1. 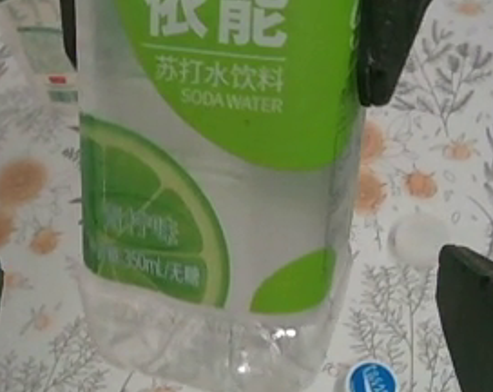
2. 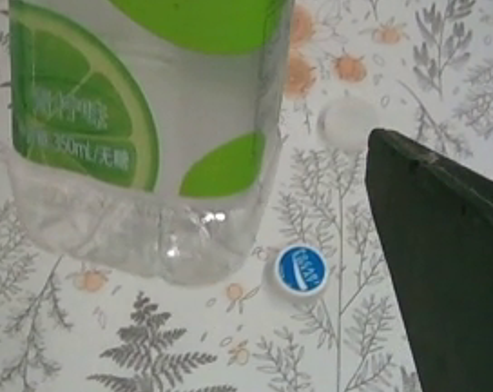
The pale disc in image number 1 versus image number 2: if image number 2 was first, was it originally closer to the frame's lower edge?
no
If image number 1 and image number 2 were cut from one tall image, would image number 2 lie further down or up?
down
